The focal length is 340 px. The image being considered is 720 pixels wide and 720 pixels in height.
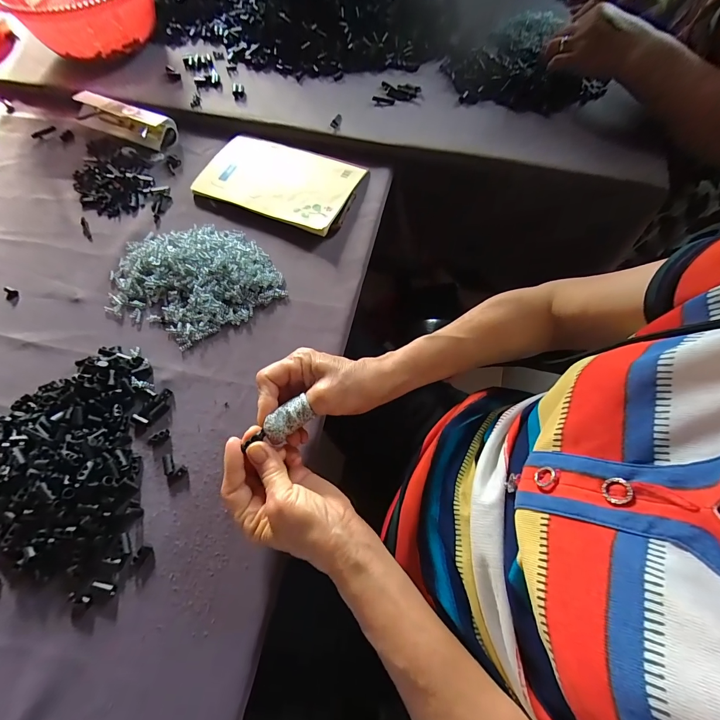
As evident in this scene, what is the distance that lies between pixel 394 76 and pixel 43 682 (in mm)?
840

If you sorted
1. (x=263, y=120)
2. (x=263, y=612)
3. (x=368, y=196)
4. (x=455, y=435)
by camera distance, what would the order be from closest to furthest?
(x=263, y=612) → (x=455, y=435) → (x=368, y=196) → (x=263, y=120)

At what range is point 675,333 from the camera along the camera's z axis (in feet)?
0.734

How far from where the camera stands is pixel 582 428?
22.1cm

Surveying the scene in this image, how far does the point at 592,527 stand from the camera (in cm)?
19.2

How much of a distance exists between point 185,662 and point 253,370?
25.3 centimetres

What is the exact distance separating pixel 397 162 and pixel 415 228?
8.20 inches

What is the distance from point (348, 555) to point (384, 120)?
578 mm

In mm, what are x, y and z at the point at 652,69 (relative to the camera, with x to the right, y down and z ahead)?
(385, -382, 446)

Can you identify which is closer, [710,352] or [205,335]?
[710,352]

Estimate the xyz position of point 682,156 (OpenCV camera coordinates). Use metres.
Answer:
(0.480, -0.302, 0.505)

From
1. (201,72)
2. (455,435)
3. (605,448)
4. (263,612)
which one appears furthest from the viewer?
(201,72)

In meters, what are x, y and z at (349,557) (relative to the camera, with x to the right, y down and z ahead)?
(-0.007, 0.143, 0.245)

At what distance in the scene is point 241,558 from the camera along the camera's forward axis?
0.985ft

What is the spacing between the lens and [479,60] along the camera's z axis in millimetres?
545

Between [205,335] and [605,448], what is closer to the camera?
[605,448]

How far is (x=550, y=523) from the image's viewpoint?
208 mm

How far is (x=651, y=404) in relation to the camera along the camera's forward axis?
7.80 inches

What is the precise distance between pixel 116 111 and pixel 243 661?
70.0 centimetres

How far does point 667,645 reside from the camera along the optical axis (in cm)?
14.3

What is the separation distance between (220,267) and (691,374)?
0.425 m

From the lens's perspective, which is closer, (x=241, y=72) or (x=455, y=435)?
(x=455, y=435)

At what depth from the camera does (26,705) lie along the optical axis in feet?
0.862
